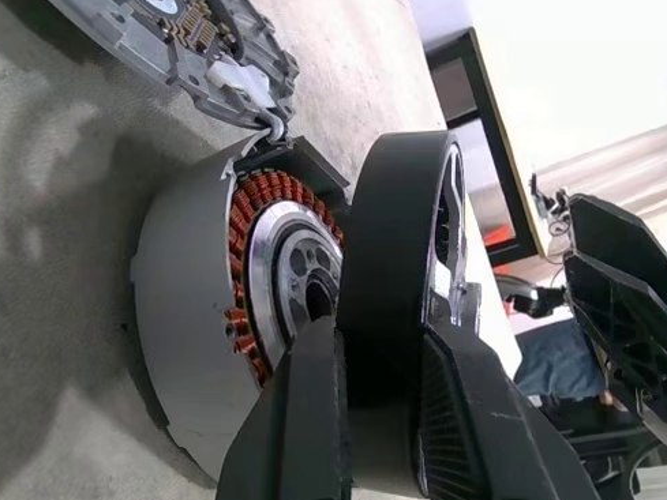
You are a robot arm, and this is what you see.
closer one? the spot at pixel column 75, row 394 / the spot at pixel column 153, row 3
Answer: Looks like the spot at pixel column 75, row 394.
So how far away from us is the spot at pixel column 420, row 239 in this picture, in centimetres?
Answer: Around 9.4cm.
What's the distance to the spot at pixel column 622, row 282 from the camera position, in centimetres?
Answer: About 18.6cm from the camera.
